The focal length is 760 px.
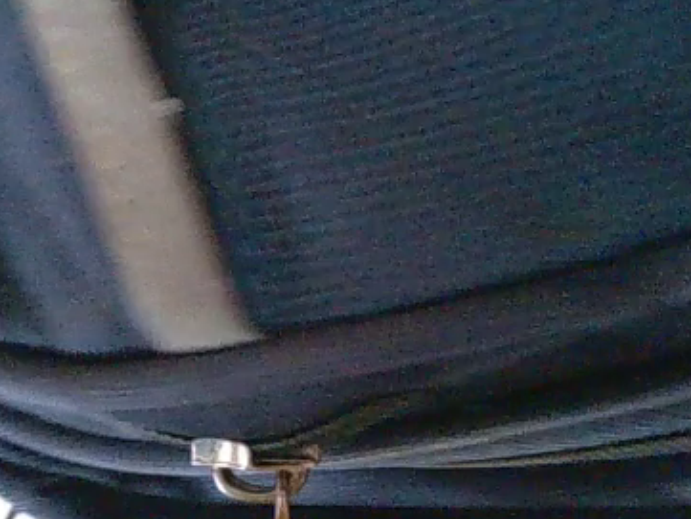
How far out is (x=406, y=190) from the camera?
7.5 cm

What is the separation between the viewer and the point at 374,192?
76 mm

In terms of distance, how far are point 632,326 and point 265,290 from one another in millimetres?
37

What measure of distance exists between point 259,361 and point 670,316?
41 millimetres

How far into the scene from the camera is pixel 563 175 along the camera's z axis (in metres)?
0.07

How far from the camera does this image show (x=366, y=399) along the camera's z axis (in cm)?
8.2

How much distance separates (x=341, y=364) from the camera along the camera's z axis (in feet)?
0.27

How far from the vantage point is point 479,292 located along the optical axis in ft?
0.24

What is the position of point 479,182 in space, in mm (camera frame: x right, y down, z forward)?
(12, -7, 73)

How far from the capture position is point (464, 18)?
0.242 ft

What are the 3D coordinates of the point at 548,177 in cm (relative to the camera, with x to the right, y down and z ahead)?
(1.8, -0.7, 7.2)

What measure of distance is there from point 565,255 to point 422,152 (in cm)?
1.7

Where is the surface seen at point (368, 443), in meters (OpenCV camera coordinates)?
(0.002, 0.020, 0.083)

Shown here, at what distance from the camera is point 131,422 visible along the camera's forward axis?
89 mm

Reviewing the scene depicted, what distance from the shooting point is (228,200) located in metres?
0.08
